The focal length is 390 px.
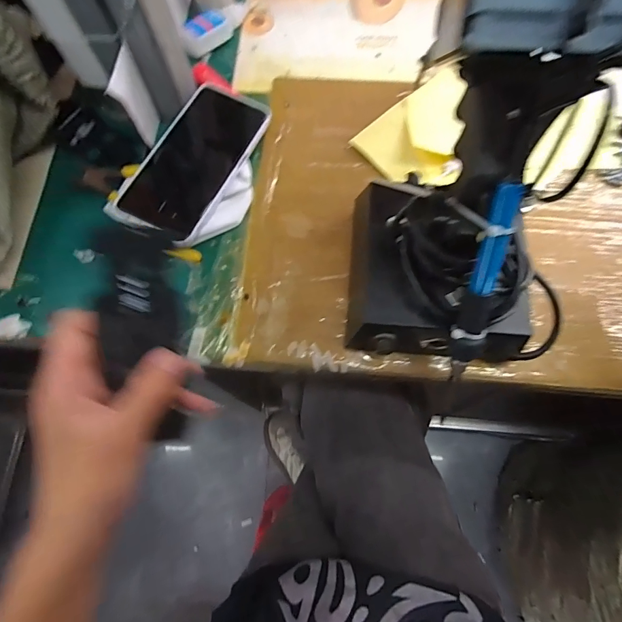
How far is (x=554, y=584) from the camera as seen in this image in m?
0.723

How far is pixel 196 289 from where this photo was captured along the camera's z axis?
1.139 ft

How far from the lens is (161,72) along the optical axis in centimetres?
35.2

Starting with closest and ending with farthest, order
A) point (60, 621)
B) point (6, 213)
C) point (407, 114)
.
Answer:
point (60, 621) < point (6, 213) < point (407, 114)

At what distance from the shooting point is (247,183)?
37.7 centimetres

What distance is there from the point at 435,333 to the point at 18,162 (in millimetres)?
419

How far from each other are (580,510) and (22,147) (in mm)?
1010

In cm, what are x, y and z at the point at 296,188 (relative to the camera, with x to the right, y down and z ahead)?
(-1.4, -11.9, 38.0)

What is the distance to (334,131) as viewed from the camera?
40.6cm

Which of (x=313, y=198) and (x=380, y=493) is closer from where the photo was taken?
(x=313, y=198)

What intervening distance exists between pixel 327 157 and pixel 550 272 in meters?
0.240

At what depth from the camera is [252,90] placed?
16.77 inches

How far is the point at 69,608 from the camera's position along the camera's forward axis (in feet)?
0.726

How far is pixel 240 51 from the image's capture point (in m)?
0.444

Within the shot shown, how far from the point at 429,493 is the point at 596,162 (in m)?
0.393

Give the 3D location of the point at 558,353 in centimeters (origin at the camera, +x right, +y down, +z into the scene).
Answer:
(20.5, 3.5, 32.0)

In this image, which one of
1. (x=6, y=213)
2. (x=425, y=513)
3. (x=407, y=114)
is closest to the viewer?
(x=6, y=213)

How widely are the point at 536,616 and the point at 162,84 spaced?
109.6 centimetres

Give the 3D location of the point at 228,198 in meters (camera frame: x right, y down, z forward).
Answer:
(-0.078, -0.106, 0.369)

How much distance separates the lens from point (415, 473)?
1.463 ft

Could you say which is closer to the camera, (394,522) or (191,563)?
(394,522)

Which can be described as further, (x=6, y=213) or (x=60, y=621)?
(x=6, y=213)

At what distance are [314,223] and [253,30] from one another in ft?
0.877
